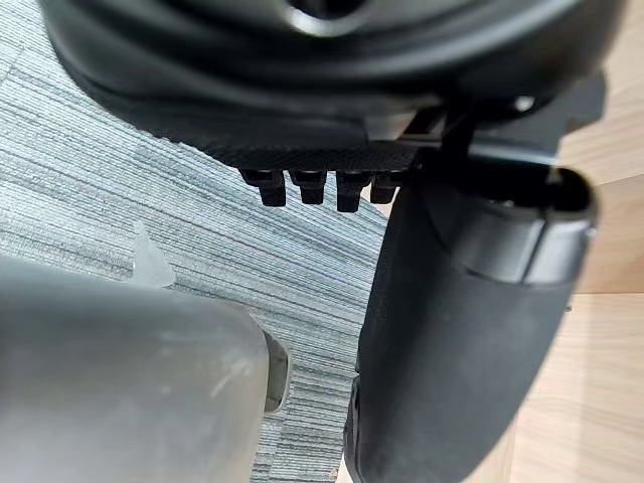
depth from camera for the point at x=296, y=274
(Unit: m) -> 0.502 metres.
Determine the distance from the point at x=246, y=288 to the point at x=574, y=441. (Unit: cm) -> 62.5 centimetres.
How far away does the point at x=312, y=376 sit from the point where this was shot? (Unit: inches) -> 19.7 inches.
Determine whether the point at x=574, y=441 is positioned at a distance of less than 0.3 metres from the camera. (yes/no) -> No.
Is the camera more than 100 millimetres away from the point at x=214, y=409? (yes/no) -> No.
